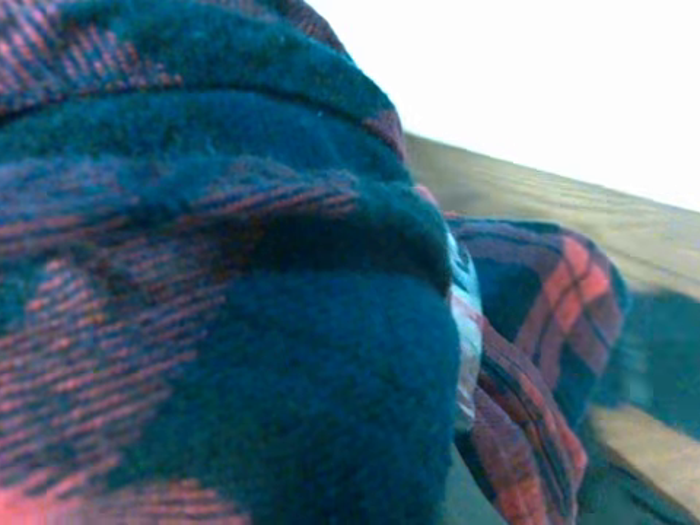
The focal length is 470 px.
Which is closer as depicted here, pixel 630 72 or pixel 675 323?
pixel 630 72

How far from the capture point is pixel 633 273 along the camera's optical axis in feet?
1.751

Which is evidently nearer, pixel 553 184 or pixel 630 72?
pixel 630 72

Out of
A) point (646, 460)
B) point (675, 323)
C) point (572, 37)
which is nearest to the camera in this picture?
point (572, 37)

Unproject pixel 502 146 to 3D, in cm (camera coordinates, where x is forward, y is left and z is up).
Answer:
(54.8, -18.0, 13.6)

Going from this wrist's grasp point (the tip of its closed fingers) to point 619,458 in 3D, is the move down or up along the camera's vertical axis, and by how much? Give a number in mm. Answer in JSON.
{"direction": "down", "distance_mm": 158}

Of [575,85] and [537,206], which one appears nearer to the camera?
[575,85]

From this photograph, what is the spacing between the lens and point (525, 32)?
413mm

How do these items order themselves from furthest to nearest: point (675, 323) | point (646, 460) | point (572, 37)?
point (675, 323) > point (646, 460) > point (572, 37)

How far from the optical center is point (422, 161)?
0.558 m

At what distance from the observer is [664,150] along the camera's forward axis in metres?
0.496

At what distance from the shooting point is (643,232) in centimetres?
55.7

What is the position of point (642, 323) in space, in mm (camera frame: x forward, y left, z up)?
(510, -325, -67)

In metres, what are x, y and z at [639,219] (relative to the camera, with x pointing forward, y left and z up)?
(0.563, -0.356, 0.053)

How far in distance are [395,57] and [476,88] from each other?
0.088 m

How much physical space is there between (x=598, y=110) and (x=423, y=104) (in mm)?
180

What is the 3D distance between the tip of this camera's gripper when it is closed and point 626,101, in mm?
488

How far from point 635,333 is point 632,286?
56mm

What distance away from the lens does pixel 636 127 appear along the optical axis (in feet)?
1.564

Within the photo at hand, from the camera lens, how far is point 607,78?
1.426 feet

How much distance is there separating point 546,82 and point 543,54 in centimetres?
3.4

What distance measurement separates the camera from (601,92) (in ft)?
1.479

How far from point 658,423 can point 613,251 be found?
7.57 inches

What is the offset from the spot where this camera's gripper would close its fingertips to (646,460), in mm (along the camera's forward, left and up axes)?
(358, -290, -161)

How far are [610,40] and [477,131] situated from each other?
16.3 cm

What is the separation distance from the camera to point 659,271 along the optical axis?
0.539 m
